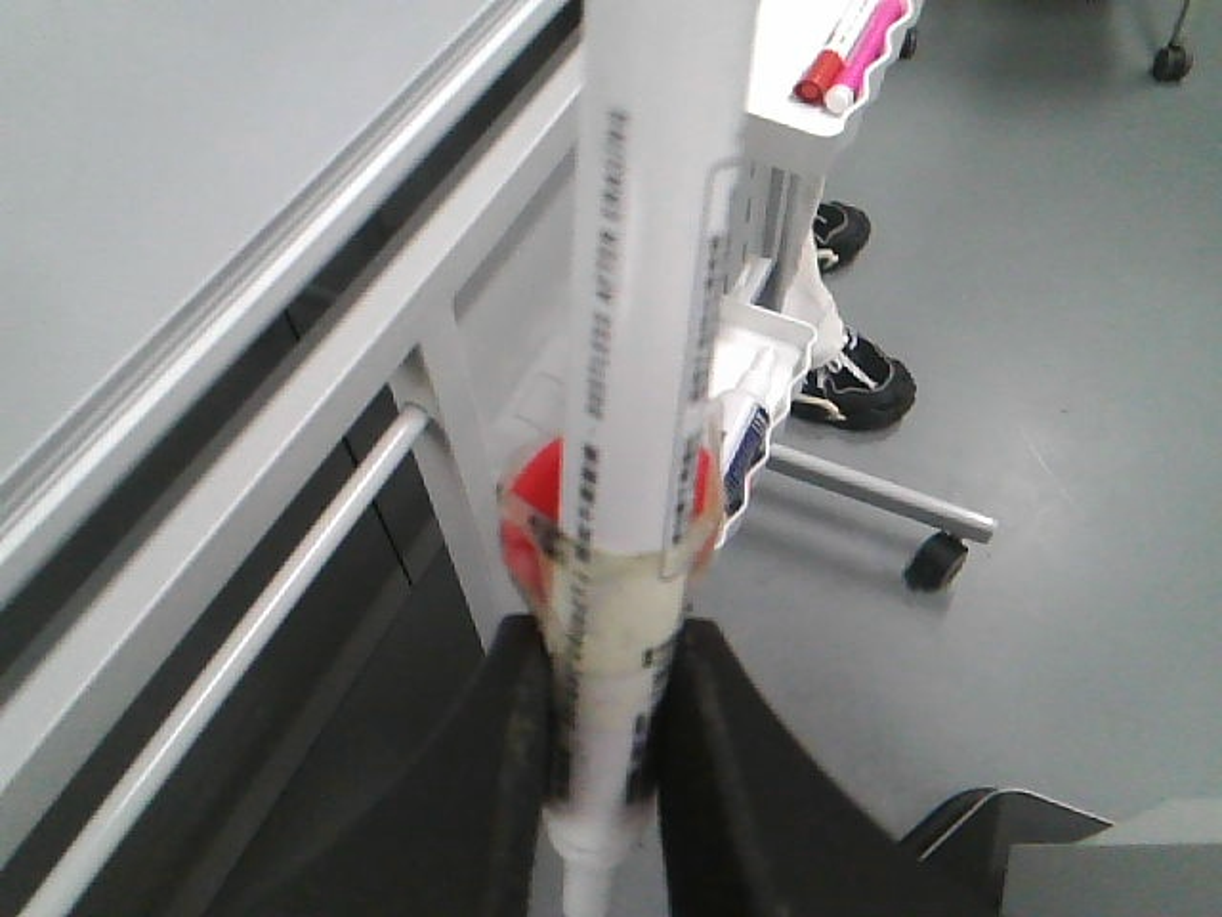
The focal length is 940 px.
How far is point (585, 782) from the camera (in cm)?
10.3
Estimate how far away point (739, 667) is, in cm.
10.0
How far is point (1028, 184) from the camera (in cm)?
149.7
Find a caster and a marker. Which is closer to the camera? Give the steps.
Caster: at (940, 558), depth: about 103.9 cm
Marker: at (821, 75), depth: about 48.4 cm
Compare the depths: 48.4 < 103.9
Answer: marker
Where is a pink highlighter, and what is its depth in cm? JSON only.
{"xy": [875, 33], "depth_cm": 51.0}
